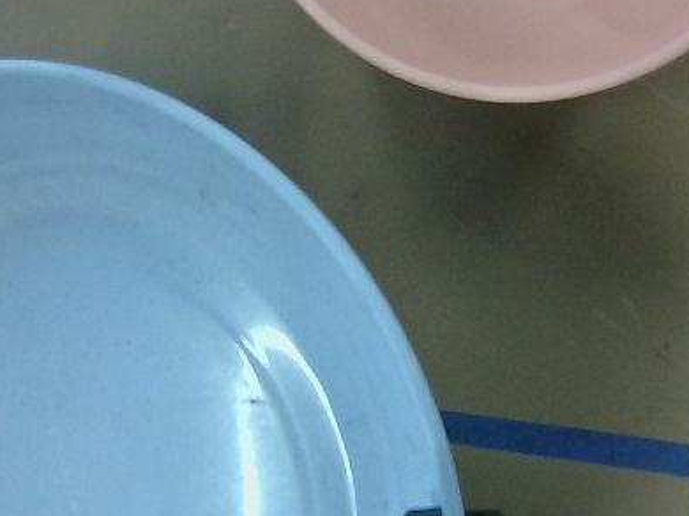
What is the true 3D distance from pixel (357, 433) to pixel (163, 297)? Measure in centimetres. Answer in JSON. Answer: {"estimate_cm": 5.8}
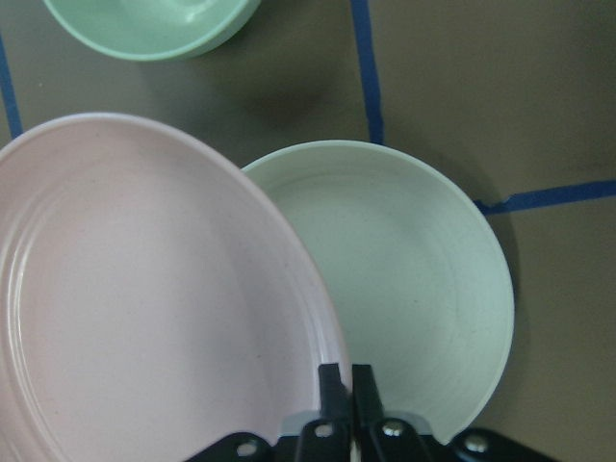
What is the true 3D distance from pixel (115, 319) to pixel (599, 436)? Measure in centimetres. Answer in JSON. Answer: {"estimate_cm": 29.0}
